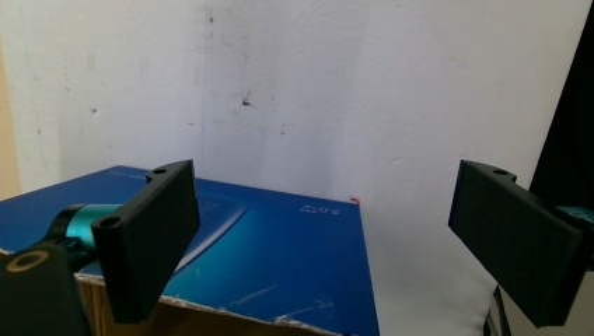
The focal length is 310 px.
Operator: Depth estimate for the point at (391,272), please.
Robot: 302 mm
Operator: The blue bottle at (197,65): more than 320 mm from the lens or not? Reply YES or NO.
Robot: no blue bottle in view
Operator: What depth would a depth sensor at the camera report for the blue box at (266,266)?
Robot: 172 mm
